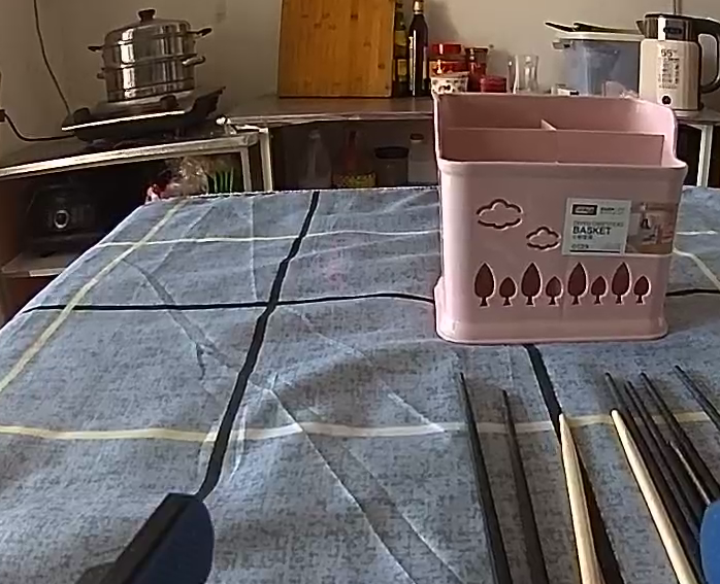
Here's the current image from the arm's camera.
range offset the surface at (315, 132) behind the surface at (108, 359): 1.228 metres
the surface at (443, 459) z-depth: 0.269 metres
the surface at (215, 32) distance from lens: 1.655 metres
